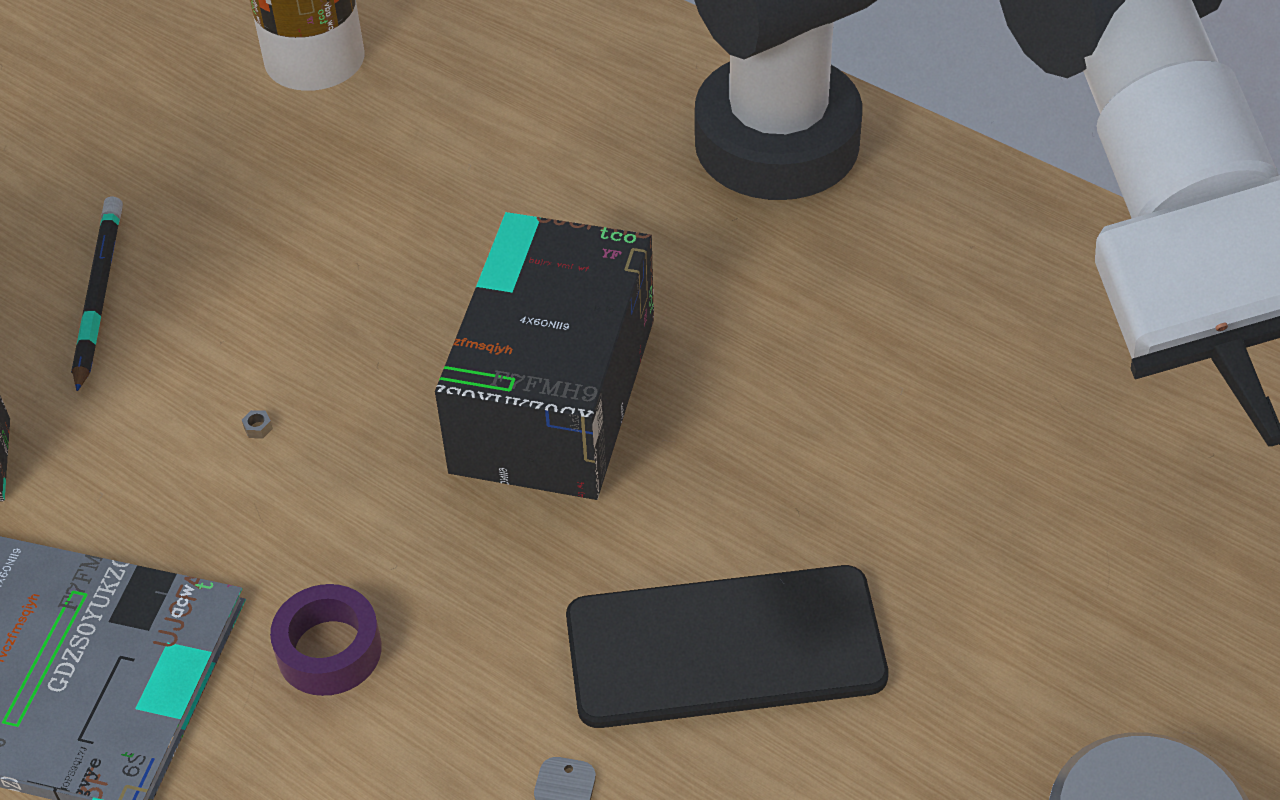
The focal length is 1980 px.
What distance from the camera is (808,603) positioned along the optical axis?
91.3 cm

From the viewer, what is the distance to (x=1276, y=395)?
3.269 ft

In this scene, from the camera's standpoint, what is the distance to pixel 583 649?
2.954ft

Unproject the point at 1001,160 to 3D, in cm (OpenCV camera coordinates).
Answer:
(20.3, -13.5, 111.0)

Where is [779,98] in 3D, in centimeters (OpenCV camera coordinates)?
(7.5, -16.1, 105.7)

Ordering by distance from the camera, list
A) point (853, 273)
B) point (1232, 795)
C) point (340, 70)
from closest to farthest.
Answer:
point (1232, 795) < point (853, 273) < point (340, 70)

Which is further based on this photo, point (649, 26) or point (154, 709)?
point (649, 26)

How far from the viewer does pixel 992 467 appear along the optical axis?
97.2cm

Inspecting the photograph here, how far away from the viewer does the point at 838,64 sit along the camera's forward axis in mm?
2370

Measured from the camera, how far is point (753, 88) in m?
1.058

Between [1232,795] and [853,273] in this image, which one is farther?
[853,273]

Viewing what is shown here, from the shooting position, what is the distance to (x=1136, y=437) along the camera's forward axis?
0.981m

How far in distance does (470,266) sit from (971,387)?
276mm

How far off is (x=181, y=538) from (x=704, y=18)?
381 mm

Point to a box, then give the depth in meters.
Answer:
(547,355), 0.939 meters

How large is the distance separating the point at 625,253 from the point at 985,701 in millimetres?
280

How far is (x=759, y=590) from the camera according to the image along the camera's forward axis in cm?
91.9

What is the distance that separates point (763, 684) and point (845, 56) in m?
1.600
